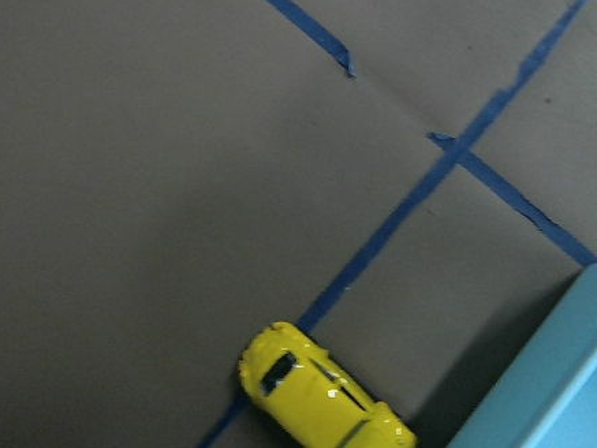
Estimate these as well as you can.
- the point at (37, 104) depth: 15.3 inches
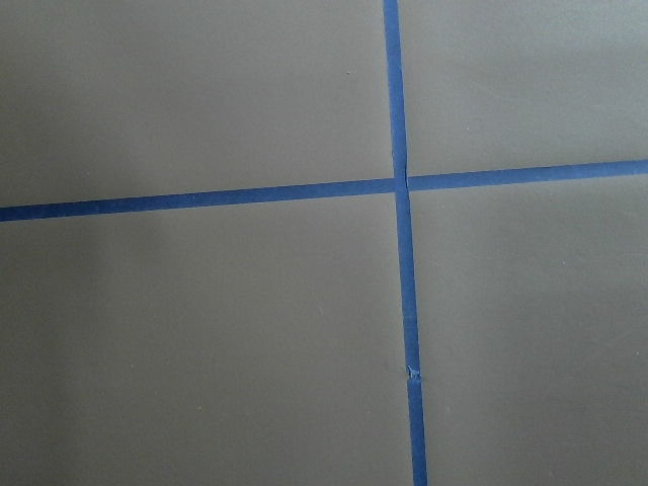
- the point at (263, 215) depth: 12.9 inches
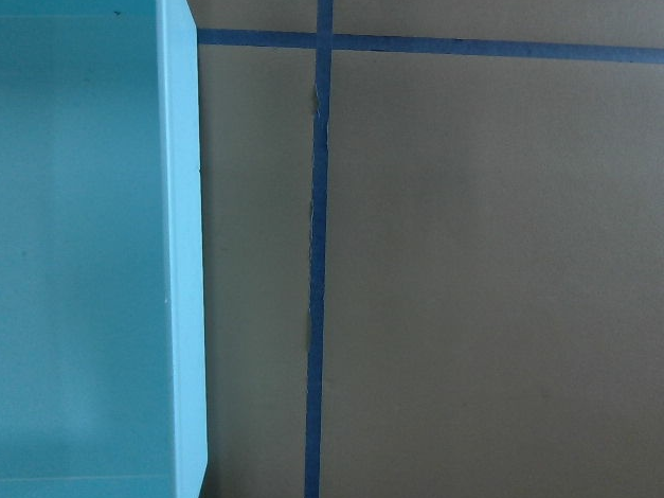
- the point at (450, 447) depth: 13.6 inches
